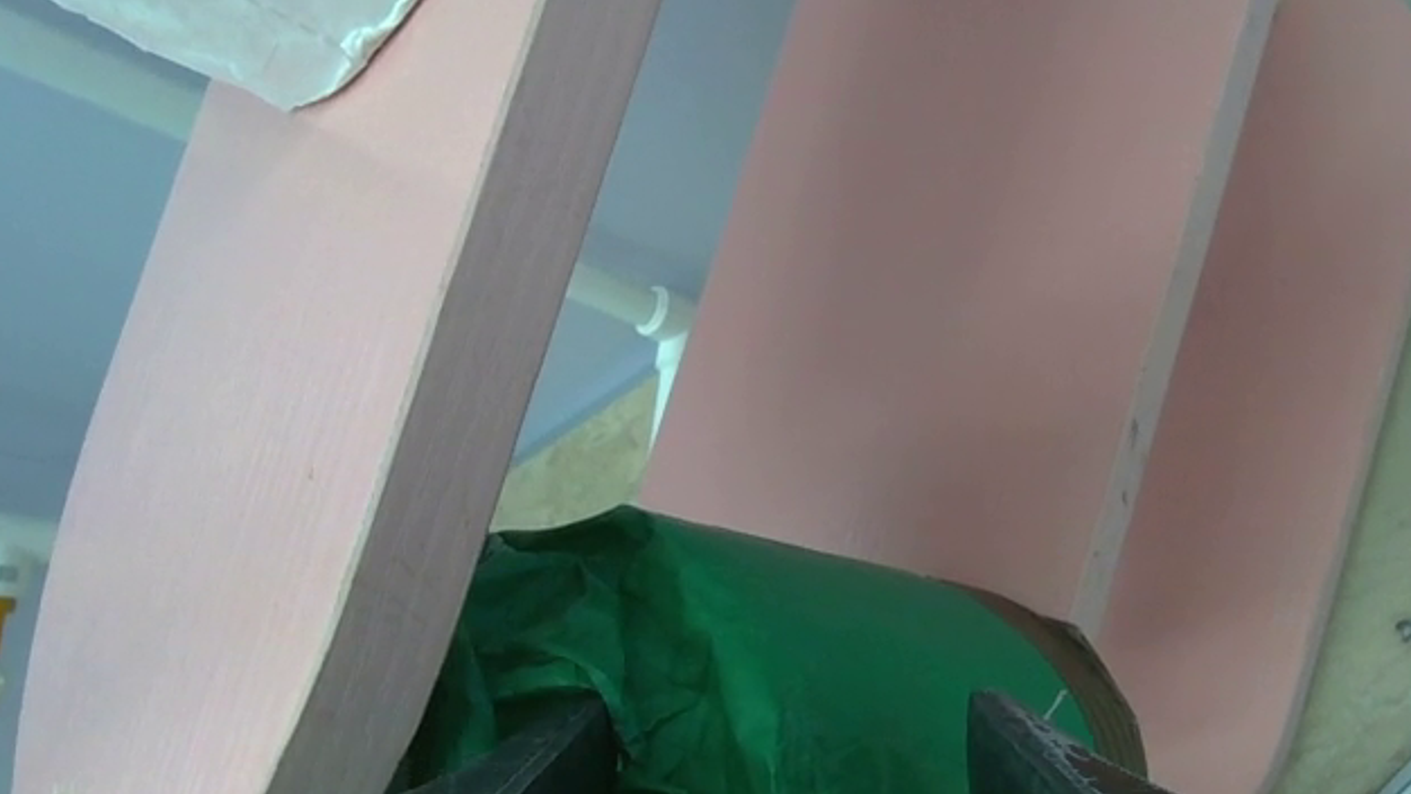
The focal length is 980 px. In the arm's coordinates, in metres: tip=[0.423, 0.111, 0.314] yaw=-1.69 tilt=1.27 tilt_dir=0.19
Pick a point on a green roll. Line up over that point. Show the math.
Green roll: at (801, 740)
Spot straight below the gripper: (788, 700)
Error right in the image ≈ 0.007 m
Error up in the image ≈ -0.007 m
Image right, in the arm's axes = (cos(yaw), sin(yaw)) = (cos(-1.69), sin(-1.69)) = (-0.119, -0.993)
Image up, in the arm's axes = (-sin(yaw), cos(yaw)) = (0.993, -0.119)
Move = error right * image right + error up * image up = 0.007 * (-0.119, -0.993) + (-0.007) * (0.993, -0.119) = (-0.008, -0.006) m
Goal = tip + move = (0.423, 0.111) + (-0.008, -0.006) = (0.415, 0.105) m
Length of the move = sqrt((-0.008)^2 + (-0.006)^2) = 0.010 m
Lined up already (within 0.02 m)? 0.010 < 0.02, so yes
